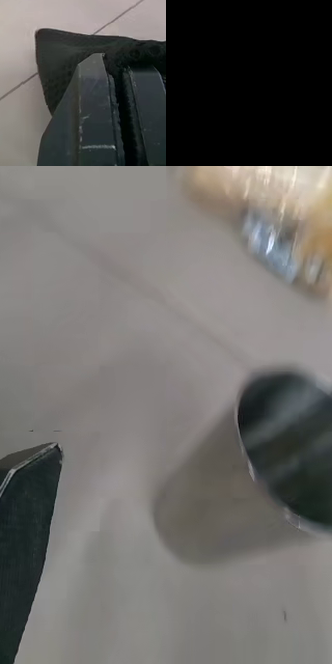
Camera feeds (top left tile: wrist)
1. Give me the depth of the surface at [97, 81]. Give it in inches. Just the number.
2.9
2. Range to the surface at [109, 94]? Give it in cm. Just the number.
7.2
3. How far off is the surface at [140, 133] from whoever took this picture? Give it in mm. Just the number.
65
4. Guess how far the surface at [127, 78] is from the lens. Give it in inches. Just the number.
3.0
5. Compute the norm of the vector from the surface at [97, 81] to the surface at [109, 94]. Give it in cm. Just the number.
0.5
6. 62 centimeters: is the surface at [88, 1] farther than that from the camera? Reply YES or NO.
NO
